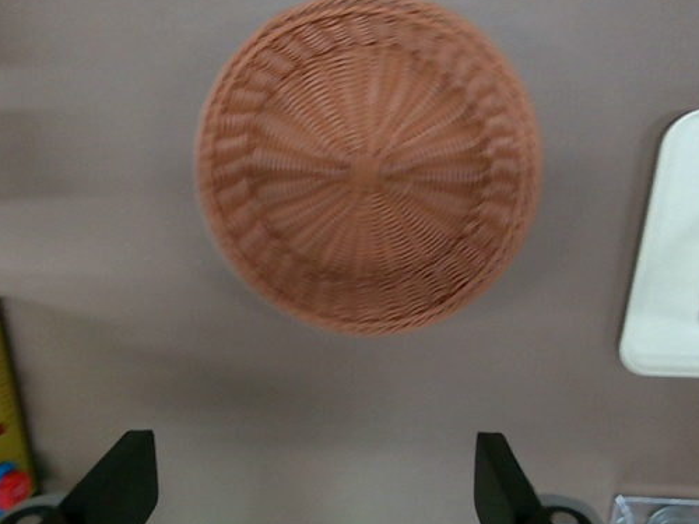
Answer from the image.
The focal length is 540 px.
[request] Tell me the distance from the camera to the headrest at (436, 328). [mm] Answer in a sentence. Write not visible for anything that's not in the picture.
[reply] not visible
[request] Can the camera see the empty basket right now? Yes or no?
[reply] yes
